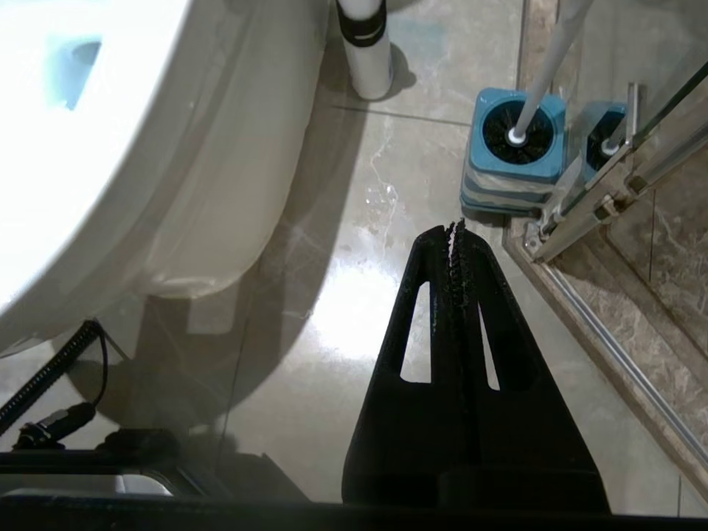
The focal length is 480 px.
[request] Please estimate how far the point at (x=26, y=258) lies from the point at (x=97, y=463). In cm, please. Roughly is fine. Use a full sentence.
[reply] Going straight from the point at (x=26, y=258) to the point at (x=97, y=463) covers 23 cm.
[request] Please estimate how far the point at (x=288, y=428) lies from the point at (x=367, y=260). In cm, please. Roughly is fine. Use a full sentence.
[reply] Going straight from the point at (x=288, y=428) to the point at (x=367, y=260) covers 25 cm.
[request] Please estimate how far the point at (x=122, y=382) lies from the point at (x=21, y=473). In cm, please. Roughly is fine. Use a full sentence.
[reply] Going straight from the point at (x=122, y=382) to the point at (x=21, y=473) covers 26 cm.
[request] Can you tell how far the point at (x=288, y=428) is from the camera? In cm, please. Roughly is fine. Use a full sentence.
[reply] The camera is separated from the point at (x=288, y=428) by 65 cm.
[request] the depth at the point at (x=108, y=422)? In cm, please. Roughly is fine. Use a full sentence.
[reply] The range from the camera to the point at (x=108, y=422) is 68 cm.
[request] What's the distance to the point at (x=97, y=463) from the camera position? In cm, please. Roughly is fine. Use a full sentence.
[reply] The photo places the point at (x=97, y=463) at a depth of 43 cm.
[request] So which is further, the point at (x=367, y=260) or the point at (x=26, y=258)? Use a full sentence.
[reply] Comparing the point at (x=367, y=260) with the point at (x=26, y=258), the object at greater depth is the point at (x=367, y=260).
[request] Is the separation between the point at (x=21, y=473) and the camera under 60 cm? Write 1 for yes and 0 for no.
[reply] 1
